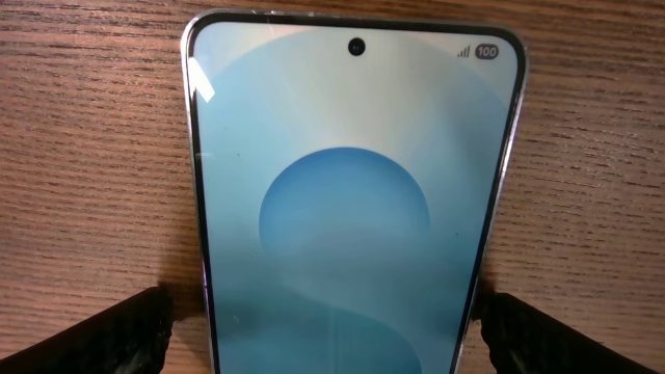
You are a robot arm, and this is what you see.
Left/right offset of the phone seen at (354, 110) with respect to the end effector? Give it in centimeters. Tell me briefly. Estimate: 0.6 centimeters right.
In camera terms, does the TCP go up or down to point at the phone? Answer in a sentence. Go up to aim at the phone.
